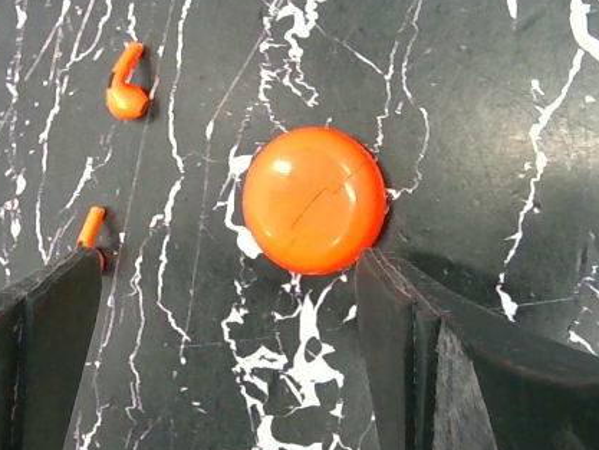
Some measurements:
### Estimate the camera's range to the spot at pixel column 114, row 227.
~244 millimeters.

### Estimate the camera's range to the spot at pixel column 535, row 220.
~176 millimeters.

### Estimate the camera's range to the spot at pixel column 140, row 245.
~238 millimeters.

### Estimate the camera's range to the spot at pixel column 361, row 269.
~147 millimeters.

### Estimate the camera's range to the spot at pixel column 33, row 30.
~260 millimeters.

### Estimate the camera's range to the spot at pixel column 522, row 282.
~178 millimeters.

